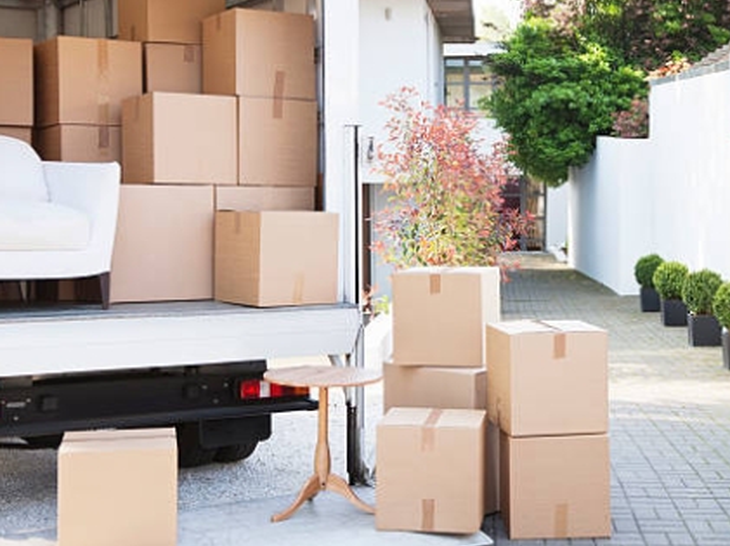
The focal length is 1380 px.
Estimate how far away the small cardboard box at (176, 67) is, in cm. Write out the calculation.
Edge pixels: (143, 67), (201, 67)
Actual span: about 33.1 cm
Span in the image = 201 - 143 = 58 px
Depth = focal length * actual span / span in the image = 1380 * 33.1 / 58 = 787.6 cm
